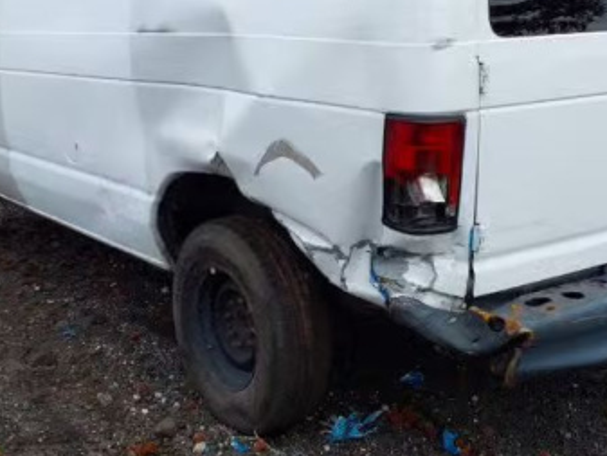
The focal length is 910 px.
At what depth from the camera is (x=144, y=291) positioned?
5.34 m

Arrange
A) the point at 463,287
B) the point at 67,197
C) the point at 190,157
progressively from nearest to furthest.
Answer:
the point at 463,287, the point at 190,157, the point at 67,197

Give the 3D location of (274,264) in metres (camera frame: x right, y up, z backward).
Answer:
(-0.10, -0.13, -3.34)

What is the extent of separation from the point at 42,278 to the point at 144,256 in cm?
170

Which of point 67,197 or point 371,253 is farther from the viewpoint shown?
point 67,197

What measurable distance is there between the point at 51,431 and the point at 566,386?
221cm

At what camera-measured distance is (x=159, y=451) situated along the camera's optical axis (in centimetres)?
362

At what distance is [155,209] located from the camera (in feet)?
12.8

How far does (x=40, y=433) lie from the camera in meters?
3.75

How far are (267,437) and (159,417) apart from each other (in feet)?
1.80

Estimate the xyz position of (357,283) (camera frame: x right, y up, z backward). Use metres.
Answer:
(0.18, -0.18, -3.01)

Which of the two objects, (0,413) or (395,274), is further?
(0,413)

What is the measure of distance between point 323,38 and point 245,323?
1259mm

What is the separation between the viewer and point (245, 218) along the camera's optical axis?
3.55 metres

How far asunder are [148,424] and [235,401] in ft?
1.46

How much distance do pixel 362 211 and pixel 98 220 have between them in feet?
6.13

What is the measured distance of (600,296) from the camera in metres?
3.01

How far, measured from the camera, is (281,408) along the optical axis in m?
3.45

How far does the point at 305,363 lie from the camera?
333cm

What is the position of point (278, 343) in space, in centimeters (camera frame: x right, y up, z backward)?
(-9, -41, -331)

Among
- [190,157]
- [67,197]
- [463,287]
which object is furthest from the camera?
[67,197]

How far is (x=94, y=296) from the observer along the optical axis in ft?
17.3
